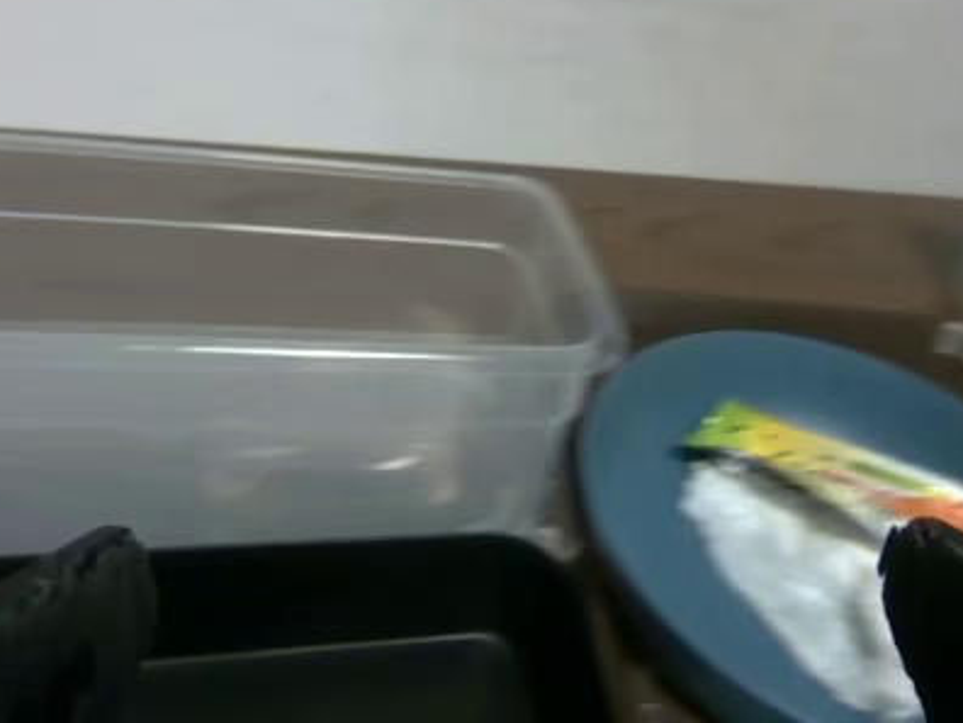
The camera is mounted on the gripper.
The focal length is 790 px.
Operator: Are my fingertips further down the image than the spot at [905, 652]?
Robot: no
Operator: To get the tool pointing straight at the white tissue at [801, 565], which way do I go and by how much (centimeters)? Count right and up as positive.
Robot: 10.9, -15.2
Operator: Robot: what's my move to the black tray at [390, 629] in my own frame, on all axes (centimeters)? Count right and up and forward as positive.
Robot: -4.0, -14.5, 11.4
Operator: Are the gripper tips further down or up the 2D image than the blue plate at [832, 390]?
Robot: down
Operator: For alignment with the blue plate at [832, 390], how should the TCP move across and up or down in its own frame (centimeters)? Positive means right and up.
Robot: 15.4, -13.8
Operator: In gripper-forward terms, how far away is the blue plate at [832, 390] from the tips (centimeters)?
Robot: 24.6
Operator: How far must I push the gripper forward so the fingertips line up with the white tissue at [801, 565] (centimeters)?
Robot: 14.8
